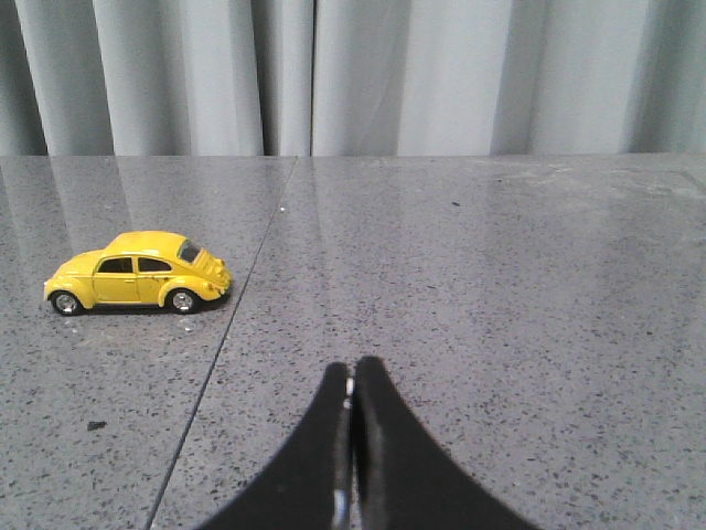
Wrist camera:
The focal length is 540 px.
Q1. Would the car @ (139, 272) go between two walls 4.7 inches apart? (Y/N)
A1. Y

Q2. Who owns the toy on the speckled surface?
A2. I can't tell from the photo who owns it.

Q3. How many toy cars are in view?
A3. One toy car.

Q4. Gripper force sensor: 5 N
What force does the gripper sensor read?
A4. The gripper force sensor reads 5 N.

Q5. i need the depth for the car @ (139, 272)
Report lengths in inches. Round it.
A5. 13 inches

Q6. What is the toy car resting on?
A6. The toy car is on a speckled grey surface.

